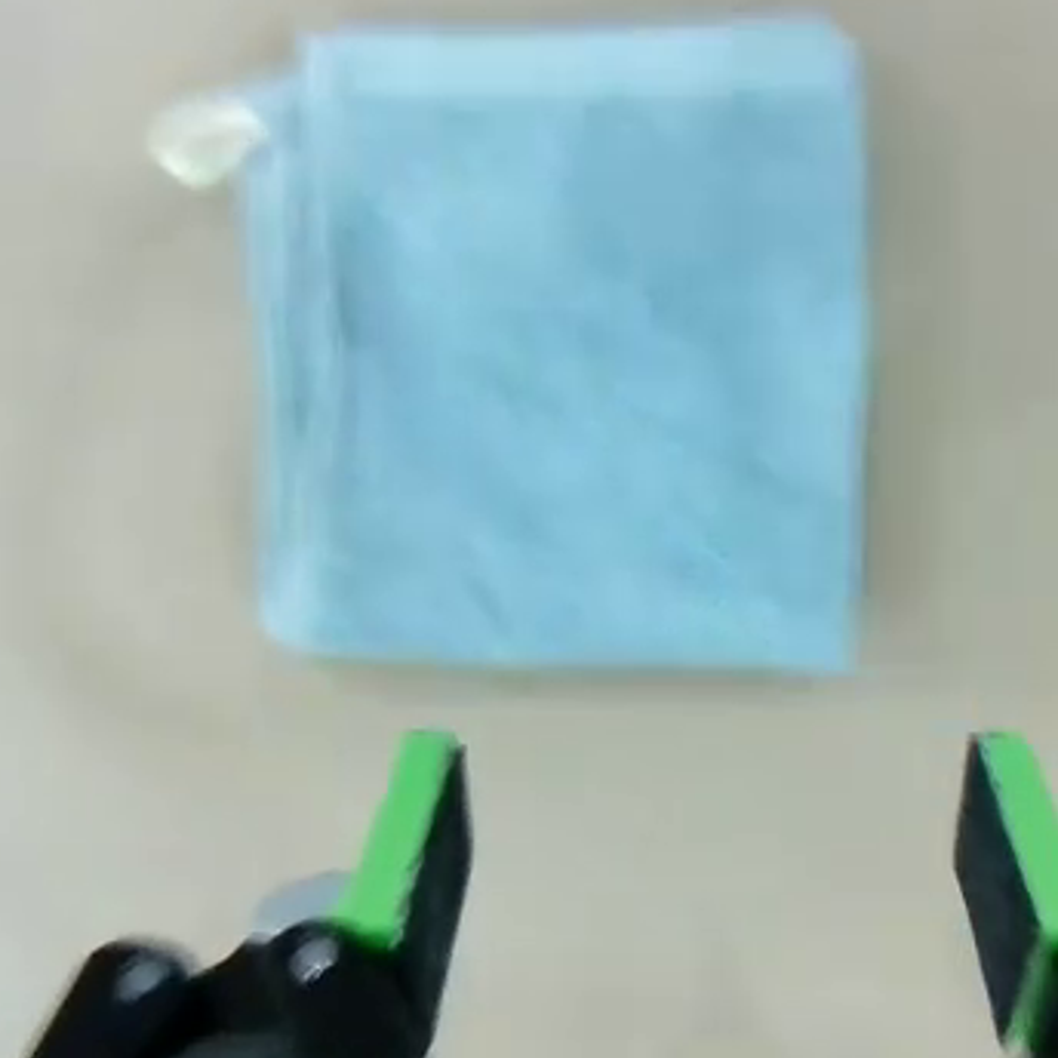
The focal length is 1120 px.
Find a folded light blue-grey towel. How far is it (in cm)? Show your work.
Position in the image: (573, 346)
Edges: (550, 30), (564, 666)
Apparent size = √((564 - 550)² + (666 - 30)²) = 636 px
True size ≈ 17.8 cm
Distance = focal length × true size / apparent size = 1120 × 17.8 / 636 = 31.3 cm
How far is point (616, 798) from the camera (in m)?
0.334
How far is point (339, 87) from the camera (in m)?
0.287
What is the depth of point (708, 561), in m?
0.308
